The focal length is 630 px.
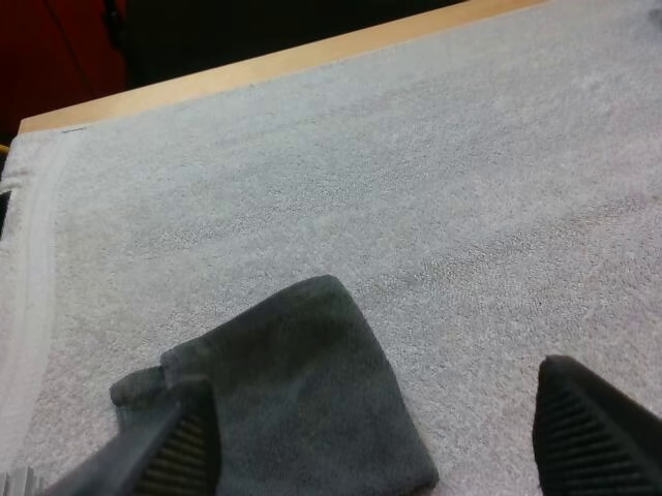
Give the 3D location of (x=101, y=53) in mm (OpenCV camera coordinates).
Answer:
(-331, -282, 872)

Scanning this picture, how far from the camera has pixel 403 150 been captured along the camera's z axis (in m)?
0.411

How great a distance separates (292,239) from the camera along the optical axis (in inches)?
14.51

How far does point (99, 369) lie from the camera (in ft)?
1.059

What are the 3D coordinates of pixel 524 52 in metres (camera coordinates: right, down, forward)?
(0.135, -0.153, 0.471)

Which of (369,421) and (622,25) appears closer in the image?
(369,421)

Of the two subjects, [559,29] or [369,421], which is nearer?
[369,421]

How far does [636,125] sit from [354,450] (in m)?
0.271

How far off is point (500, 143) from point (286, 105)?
0.159 metres

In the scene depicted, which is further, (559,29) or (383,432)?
(559,29)

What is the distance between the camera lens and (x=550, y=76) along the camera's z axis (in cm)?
44.4

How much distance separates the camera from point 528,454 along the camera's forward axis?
27.6 cm

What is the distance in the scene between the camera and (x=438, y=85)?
0.456 meters

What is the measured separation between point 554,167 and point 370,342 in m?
0.162

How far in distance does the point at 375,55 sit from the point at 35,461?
14.43 inches

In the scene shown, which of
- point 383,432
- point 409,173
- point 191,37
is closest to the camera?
point 383,432

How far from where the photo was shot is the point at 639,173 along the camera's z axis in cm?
36.6

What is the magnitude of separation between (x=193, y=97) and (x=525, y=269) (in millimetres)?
292

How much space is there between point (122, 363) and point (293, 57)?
11.49 inches

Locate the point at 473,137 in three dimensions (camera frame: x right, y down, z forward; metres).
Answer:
(0.085, -0.078, 0.410)

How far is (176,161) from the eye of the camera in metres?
0.433

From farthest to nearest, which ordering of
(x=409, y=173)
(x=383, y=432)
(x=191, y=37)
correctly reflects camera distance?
(x=191, y=37)
(x=409, y=173)
(x=383, y=432)

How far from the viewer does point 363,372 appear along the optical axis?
0.305 metres
